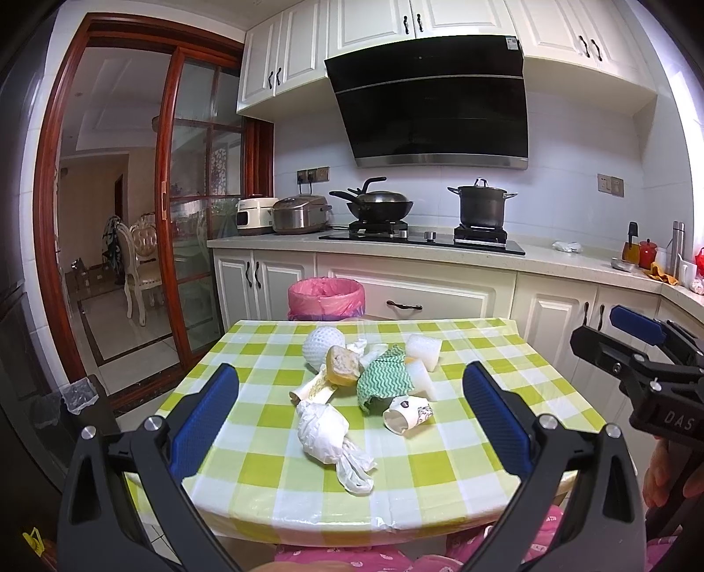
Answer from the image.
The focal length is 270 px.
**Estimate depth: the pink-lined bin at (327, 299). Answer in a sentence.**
The camera sees the pink-lined bin at (327, 299) at a depth of 0.773 metres.

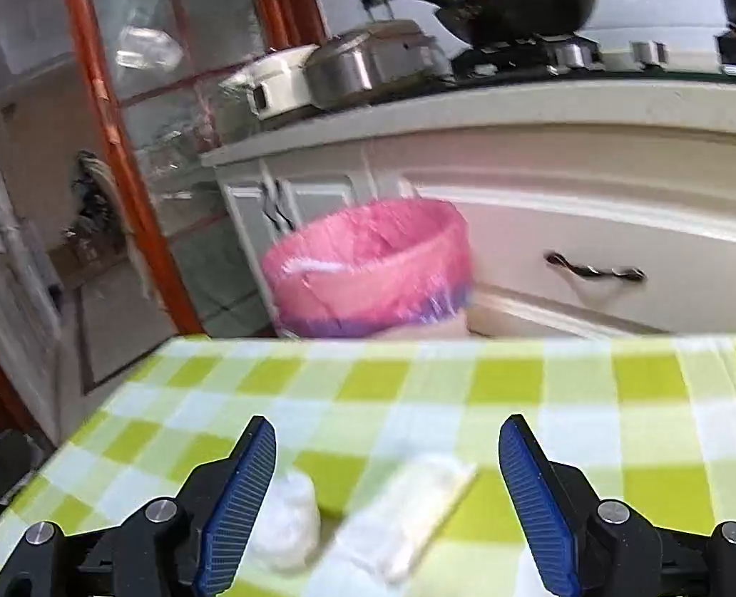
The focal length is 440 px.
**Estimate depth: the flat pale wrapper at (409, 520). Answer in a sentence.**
The camera sees the flat pale wrapper at (409, 520) at a depth of 0.212 metres.

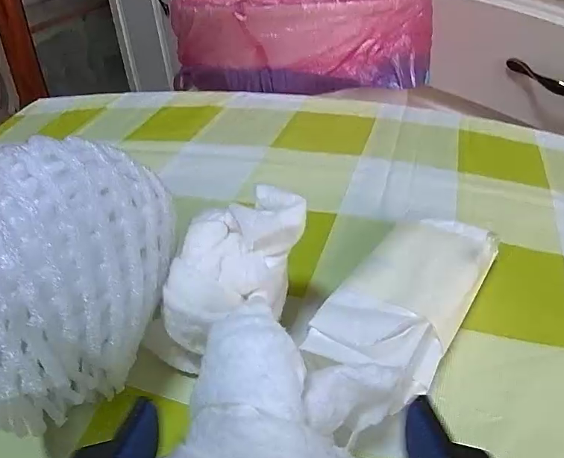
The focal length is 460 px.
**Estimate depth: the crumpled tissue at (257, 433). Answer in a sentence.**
The camera sees the crumpled tissue at (257, 433) at a depth of 0.087 metres.

